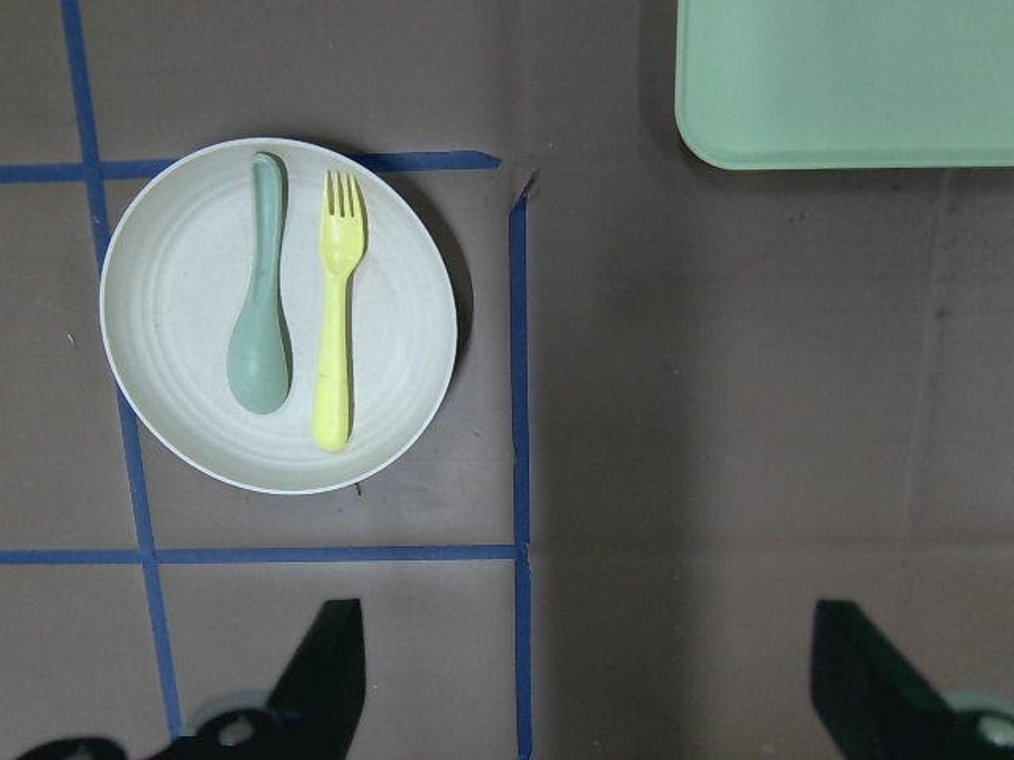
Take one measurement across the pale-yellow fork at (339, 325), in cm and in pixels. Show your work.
Physical size ≈ 16.2 cm
Edges: (335, 450), (345, 173)
Size in pixels = √((345 − 335)² + (450 − 173)²) = 277 px
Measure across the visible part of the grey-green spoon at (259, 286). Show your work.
Physical size ≈ 15.2 cm
Edges: (259, 154), (259, 414)
Size in pixels = 414 − 154 = 260 px
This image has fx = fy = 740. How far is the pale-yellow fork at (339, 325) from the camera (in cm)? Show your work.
Depth = focal length × physical size / size in pixels = 740 × 16.2 / 277 = 43.3 cm
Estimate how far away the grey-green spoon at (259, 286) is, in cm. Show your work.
Depth = focal length × physical size / size in pixels = 740 × 15.2 / 260 = 43.3 cm
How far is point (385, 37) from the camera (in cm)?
40.3
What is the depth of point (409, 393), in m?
0.44
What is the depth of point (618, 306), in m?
0.44
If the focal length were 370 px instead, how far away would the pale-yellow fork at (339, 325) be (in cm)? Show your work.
Depth = focal length × physical size / size in pixels = 370 × 16.2 / 277 = 21.6 cm
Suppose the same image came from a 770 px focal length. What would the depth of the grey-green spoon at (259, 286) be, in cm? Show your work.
Depth = focal length × physical size / size in pixels = 770 × 15.2 / 260 = 45.0 cm
